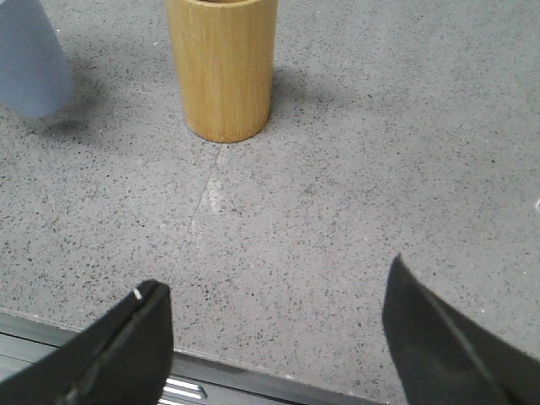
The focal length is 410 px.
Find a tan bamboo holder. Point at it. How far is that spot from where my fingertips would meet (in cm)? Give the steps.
Where the fingertips would meet: at (278, 306), depth ≈ 11.7 cm
Tan bamboo holder: at (222, 40), depth ≈ 28.4 cm
Forward = object depth - fingertip depth = 28.4 - 11.7 = 16.7 cm
Right of the fingertips ≈ -3.4 cm
Down from the fingertips ≈ -13.6 cm
Total distance = √(forward² + right² + down²) = √(16.7² + (-3.4)² + (-13.6)²) = 21.8 cm
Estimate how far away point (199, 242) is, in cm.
31.4
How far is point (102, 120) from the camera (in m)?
0.381
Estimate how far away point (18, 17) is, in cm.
26.7
